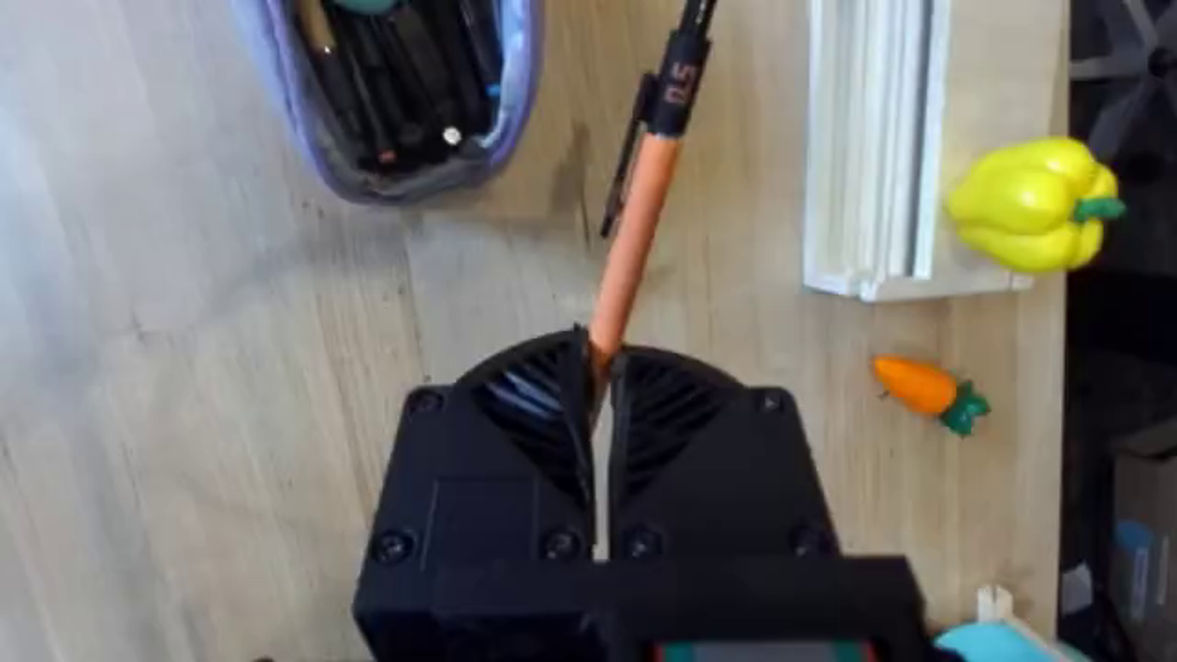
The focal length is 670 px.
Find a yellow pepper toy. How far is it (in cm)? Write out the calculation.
Position in the image: (1032, 203)
Opposite edges: (981, 159), (1097, 252)
Span in pixels = √((1097 − 981)² + (252 − 159)²) = 149 px
Physical span ≈ 6.6 cm
Distance from the camera = focal length × physical span ÷ span in pixels = 670 × 6.6 ÷ 149 = 29.7 cm
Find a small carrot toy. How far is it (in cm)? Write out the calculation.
Position in the image: (938, 396)
Opposite edges: (873, 360), (978, 415)
Span in pixels = √((978 − 873)² + (415 − 360)²) = 119 px
Physical span ≈ 7.1 cm
Distance from the camera = focal length × physical span ÷ span in pixels = 670 × 7.1 ÷ 119 = 40.0 cm
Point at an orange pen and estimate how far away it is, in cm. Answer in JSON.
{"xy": [668, 91], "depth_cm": 16.2}
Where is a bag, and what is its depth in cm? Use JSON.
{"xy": [521, 48], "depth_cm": 25.4}
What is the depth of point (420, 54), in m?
0.275
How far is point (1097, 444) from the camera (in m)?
1.333
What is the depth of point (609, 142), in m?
0.348
